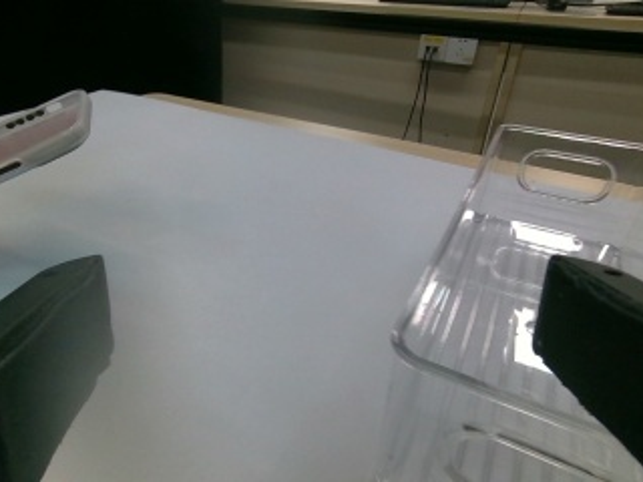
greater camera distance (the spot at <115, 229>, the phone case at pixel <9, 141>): spot at <115, 229>
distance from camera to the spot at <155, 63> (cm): 140.7
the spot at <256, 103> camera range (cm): 174.7
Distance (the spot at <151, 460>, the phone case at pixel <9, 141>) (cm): 20.1
